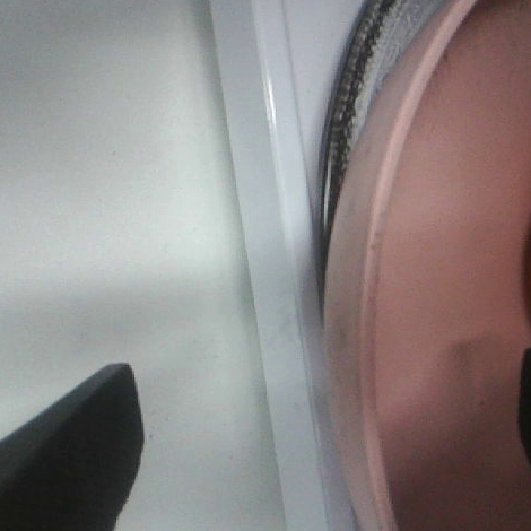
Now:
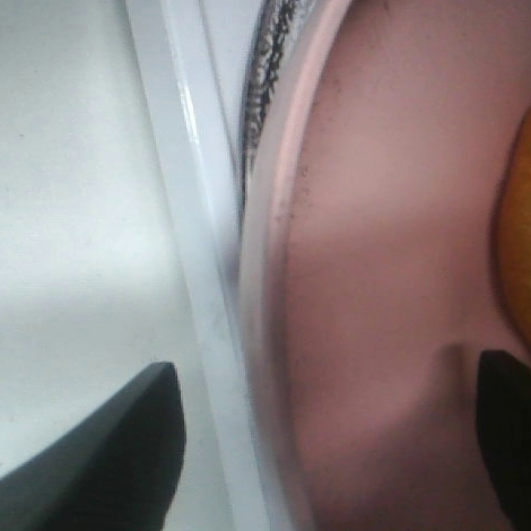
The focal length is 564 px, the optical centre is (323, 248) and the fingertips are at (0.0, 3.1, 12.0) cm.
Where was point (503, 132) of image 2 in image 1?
out of view
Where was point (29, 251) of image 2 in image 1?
[117, 256]
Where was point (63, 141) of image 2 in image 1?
[149, 159]
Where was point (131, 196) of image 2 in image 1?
[204, 210]
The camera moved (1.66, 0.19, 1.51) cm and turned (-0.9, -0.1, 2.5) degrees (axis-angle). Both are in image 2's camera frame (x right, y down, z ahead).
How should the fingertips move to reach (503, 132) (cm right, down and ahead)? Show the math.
In image 1: out of view, so can't triangulate
Depth ≈ 14.2 cm
Right of the camera = (x - centre x) × depth / focal length = (503 - 323) × 14.2 / 564 = 4.5 cm
Down from the camera = (y - centre y) × depth / focal length = (132 - 248) × 14.2 / 564 = -2.9 cm
From the fingertips = (right, down, depth) - fingertips = (4.5, -2.9, 14.2) - (0.0, 3.1, 12.0) = (4.5, -6.0, 2.2) cm
Between the fingers? no
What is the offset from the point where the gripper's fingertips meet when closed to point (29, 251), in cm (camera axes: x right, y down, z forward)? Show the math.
In image 1: (117, 256)
Lens distortion: small
Corrected for the turn = (117, 256) rotated by (0.9, 0.1, -2.5) degrees = (119, 256)
Shift in x = 119 - 29 = 90 px
Pixels from centre = 119 - 323 = -204 px
Depth = (focal length × move right - pixels from centre × move ahead) / shift = (564 × 1.66 - (-204) × 1.51) / 90 = (936.24 - (-308.04)) / 90 = 1244.28 / 90 = 13.8 cm
Right of the camera = (x - centre x) × depth / focal length = (29 - 323) × 13.8 / 564 = -7.2 cm
Down from the camera = (y - centre y) × depth / focal length = (251 - 248) × 13.8 / 564 = 0.1 cm
From the fingertips = (right, down, depth) - fingertips = (-7.2, 0.1, 13.8) - (0.0, 3.1, 12.0) = (-7.2, -3.0, 1.8) cm
Between the fingers? no
